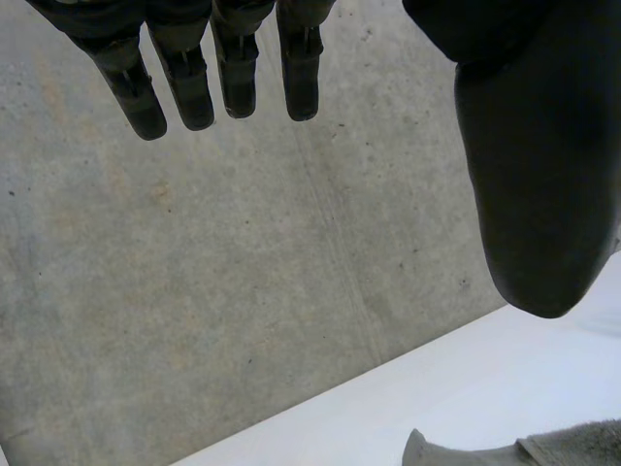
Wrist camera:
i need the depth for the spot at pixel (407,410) 20.9 inches
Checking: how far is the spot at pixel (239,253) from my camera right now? 24.5 inches
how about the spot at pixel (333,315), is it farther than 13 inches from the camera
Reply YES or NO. YES
